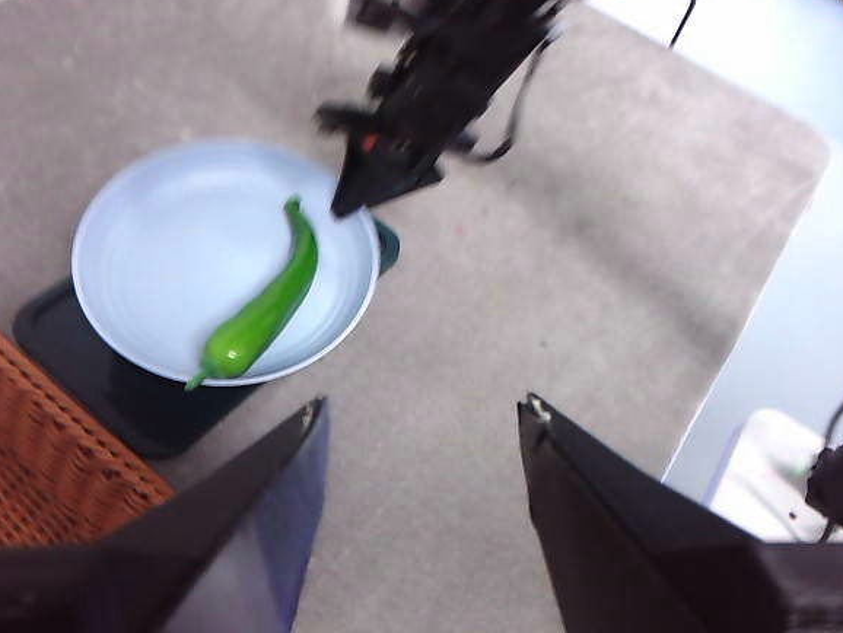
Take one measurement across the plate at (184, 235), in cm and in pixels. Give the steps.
Actual span ≈ 20.9 cm
Edge pixels: (72, 263), (378, 263)
Apparent span = 378 − 72 = 306 px
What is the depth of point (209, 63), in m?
0.681
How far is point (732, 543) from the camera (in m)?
0.066
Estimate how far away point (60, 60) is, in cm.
64.6
